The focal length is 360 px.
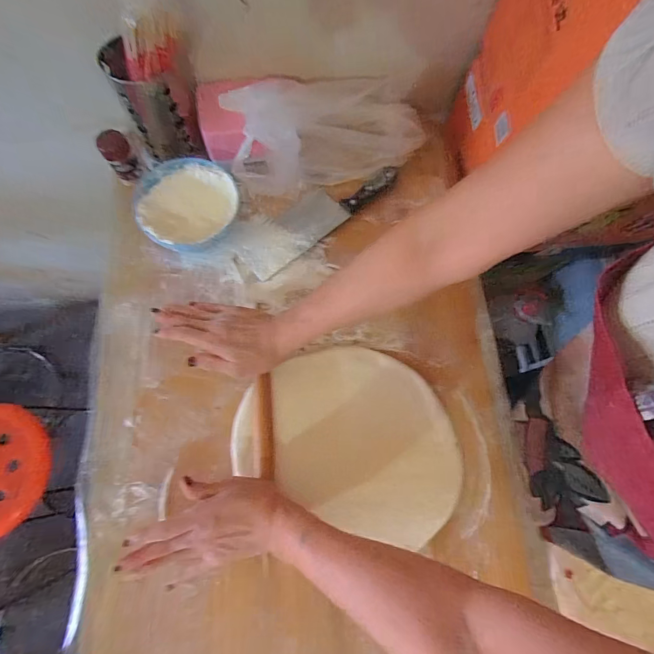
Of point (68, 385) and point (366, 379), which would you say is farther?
point (68, 385)

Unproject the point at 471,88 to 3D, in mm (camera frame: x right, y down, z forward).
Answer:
(247, -405, 617)

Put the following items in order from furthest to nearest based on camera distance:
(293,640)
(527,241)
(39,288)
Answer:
1. (39,288)
2. (293,640)
3. (527,241)

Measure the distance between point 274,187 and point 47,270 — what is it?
89.9 cm

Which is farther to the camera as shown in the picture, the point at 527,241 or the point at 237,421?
the point at 237,421

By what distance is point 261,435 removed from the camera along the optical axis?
0.474 metres

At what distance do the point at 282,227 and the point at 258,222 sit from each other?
0.140ft

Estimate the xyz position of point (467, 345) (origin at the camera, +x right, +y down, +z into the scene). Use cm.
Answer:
(21.3, 2.8, 55.1)

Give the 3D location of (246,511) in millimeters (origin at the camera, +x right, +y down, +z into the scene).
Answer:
(-89, 203, 400)

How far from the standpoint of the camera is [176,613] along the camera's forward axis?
0.437 meters

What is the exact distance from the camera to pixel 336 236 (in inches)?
23.09

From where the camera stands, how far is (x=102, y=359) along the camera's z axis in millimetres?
537

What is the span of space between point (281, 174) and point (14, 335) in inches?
45.19

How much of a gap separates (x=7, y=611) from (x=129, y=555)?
100.6 centimetres

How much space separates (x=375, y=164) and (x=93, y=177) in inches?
23.25

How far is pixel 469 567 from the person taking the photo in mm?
449

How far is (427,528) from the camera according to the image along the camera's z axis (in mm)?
453

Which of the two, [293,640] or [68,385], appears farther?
[68,385]

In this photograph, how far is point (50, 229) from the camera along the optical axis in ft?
3.117

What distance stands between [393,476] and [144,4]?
0.647 m

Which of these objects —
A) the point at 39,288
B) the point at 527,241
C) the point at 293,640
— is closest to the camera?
the point at 527,241

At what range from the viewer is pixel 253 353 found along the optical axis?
0.457 metres

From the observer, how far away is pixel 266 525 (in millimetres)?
400
